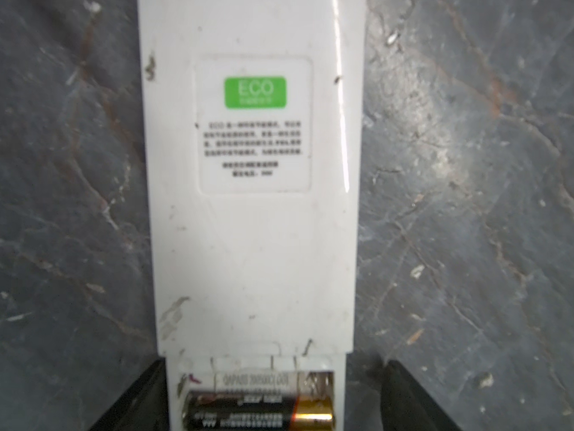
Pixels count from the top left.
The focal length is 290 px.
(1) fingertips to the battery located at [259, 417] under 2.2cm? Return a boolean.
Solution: true
